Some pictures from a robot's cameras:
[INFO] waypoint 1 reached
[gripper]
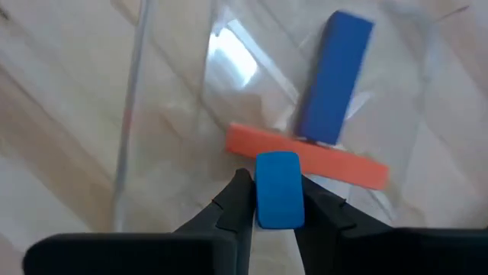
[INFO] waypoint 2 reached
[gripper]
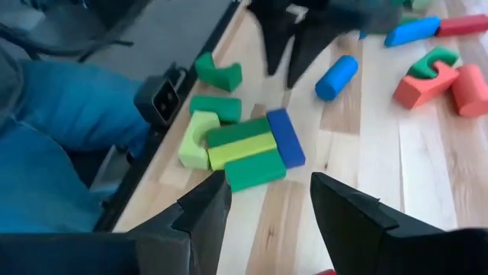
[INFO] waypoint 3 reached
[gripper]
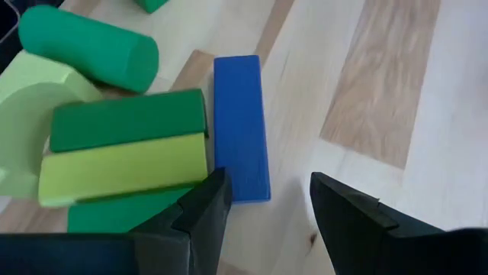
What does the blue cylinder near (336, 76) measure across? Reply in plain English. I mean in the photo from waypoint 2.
I'd estimate 3.0 cm.

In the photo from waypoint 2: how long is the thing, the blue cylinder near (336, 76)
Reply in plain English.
around 7.1 cm

